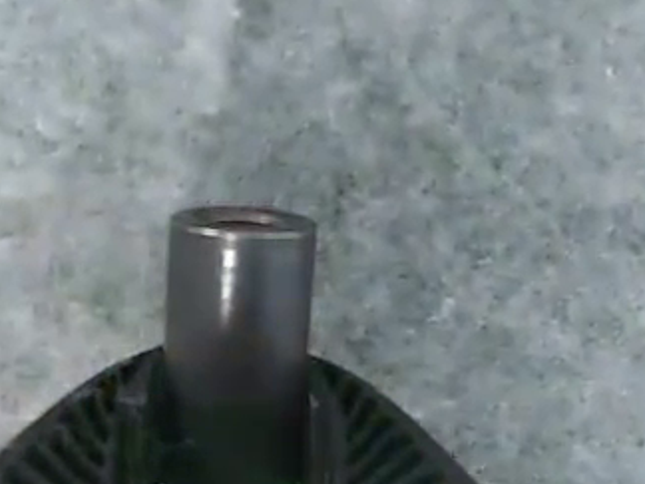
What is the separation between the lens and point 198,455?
0.12 m

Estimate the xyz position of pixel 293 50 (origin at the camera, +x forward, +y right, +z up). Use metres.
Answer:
(0.138, -0.004, 0.030)

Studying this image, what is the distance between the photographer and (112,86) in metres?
0.13

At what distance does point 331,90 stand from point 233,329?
4.6 cm

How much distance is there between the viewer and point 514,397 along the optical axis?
5.80 inches

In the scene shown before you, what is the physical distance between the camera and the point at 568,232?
148 millimetres

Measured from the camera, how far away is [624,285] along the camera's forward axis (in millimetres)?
150

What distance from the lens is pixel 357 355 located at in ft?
0.47

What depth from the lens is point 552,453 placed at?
0.15m

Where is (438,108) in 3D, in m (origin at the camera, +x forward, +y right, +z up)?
(0.143, 0.018, 0.021)

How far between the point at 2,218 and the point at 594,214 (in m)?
0.09

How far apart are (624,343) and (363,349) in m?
0.04

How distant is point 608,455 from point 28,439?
0.308 ft

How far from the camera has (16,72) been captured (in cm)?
13.2

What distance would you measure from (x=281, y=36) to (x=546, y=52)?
0.04 meters

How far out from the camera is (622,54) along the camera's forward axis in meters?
0.15

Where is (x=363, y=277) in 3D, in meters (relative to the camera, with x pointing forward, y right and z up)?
(0.142, 0.006, -0.006)

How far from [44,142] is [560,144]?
0.265 feet
